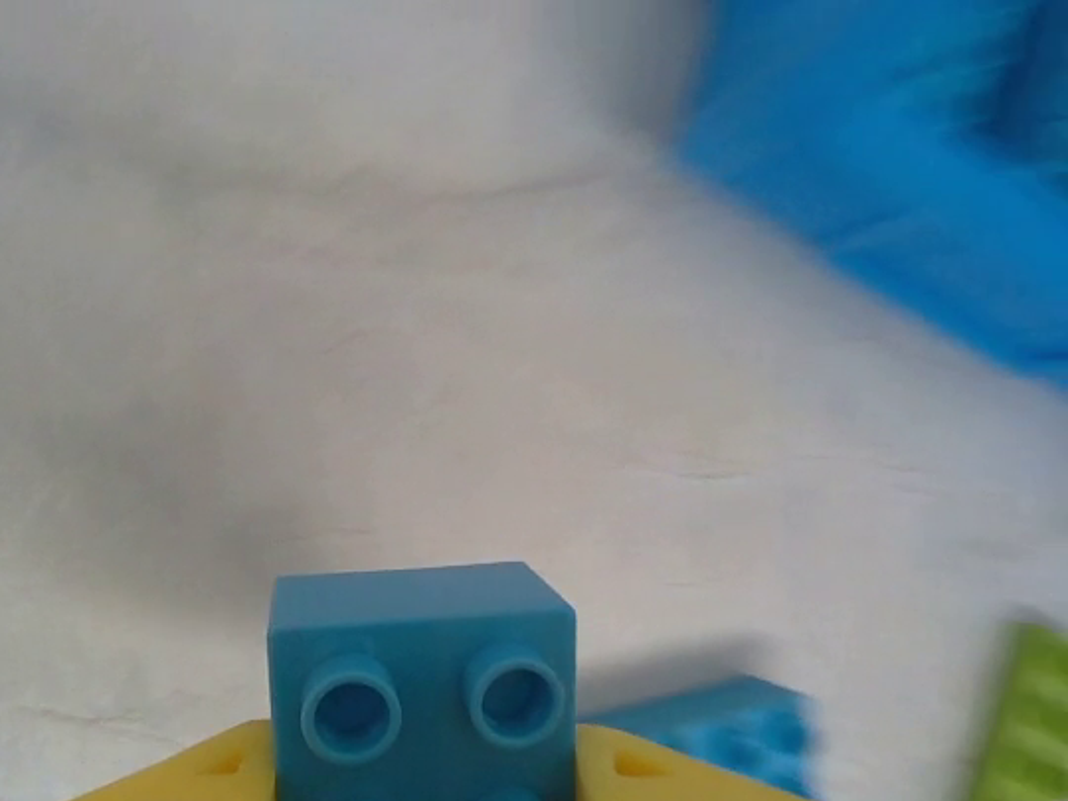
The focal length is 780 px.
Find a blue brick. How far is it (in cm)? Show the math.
Position in the image: (424, 683)
Opposite edges: (275, 756), (572, 756)
Apparent size = 572 - 275 = 297 px
Actual size ≈ 2.9 cm
Depth = focal length * actual size / apparent size = 780 * 2.9 / 297 = 7.6 cm
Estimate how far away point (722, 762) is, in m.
0.172
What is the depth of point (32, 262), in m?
0.141
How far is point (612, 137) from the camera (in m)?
0.181
